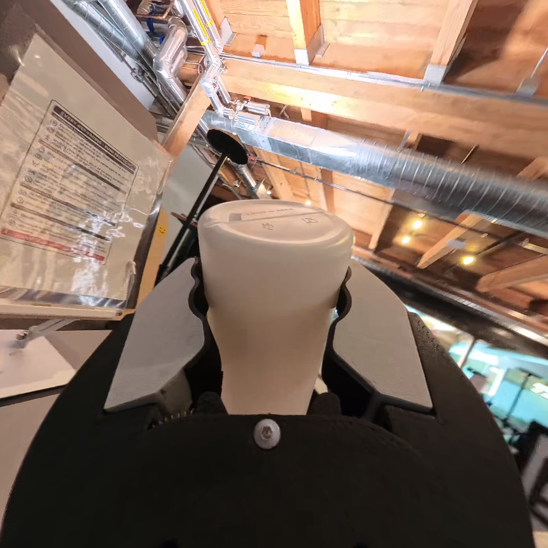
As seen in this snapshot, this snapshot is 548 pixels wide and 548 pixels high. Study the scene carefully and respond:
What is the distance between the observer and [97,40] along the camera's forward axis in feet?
9.067

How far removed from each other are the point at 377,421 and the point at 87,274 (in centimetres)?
41.7

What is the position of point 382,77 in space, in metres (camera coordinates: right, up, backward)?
(0.968, 1.760, -2.059)

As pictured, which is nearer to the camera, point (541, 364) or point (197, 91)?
point (197, 91)

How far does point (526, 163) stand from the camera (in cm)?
249.7

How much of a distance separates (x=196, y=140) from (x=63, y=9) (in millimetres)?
1738

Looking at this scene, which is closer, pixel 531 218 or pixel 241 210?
pixel 241 210

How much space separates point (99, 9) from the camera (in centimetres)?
232.9

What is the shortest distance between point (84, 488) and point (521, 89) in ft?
9.396

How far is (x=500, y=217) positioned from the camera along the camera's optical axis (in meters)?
2.162

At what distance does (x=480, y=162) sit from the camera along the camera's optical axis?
8.970 feet

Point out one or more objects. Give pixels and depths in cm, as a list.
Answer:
- laminated sheet (68,189): 30.9 cm

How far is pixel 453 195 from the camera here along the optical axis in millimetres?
2200

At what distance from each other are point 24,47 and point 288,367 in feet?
1.398

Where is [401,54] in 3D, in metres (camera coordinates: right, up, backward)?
(1.161, 2.003, -2.095)

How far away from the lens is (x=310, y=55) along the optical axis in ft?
7.505

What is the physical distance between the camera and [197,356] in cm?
7.0

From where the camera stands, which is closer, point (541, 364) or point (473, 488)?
point (473, 488)
